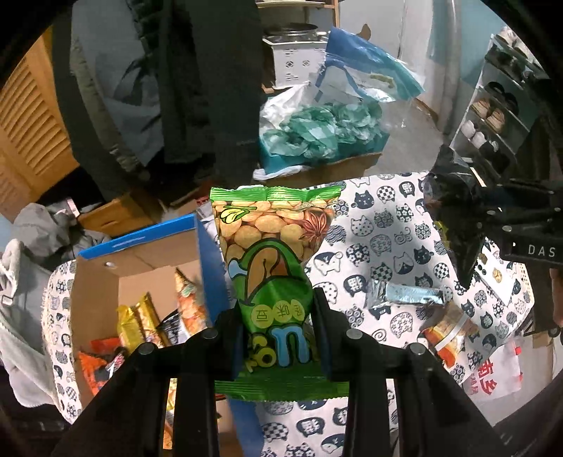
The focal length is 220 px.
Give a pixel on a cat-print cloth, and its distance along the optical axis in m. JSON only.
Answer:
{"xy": [387, 225], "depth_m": 0.347}

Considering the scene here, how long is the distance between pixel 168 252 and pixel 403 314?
1.211ft

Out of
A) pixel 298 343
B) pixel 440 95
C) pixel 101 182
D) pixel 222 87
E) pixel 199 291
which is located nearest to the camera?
pixel 298 343

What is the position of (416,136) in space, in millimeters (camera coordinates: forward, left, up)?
(1041, -850, 629)

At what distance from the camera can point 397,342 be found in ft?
0.838

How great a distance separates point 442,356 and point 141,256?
0.475 metres

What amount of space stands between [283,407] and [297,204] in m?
0.261

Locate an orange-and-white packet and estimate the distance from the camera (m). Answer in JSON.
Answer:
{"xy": [447, 334], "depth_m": 0.212}

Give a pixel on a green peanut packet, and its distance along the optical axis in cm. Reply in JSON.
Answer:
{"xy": [273, 253], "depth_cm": 10.1}

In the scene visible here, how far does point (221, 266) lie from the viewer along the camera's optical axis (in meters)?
0.311

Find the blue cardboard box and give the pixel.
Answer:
(208, 267)

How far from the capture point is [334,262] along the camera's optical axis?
31.8 cm

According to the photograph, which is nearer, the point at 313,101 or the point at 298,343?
the point at 298,343

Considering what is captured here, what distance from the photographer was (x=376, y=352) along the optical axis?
0.215 ft

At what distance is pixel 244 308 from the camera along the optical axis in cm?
9.2

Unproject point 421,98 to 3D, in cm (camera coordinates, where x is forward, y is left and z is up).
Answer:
(118.5, -113.5, 111.3)

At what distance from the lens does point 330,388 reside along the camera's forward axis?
0.078m

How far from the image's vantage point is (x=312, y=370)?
0.271 ft

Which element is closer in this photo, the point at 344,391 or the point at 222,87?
the point at 344,391

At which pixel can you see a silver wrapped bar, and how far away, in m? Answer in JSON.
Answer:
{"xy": [405, 295], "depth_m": 0.269}

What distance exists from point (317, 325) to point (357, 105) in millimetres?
470

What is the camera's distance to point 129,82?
286mm
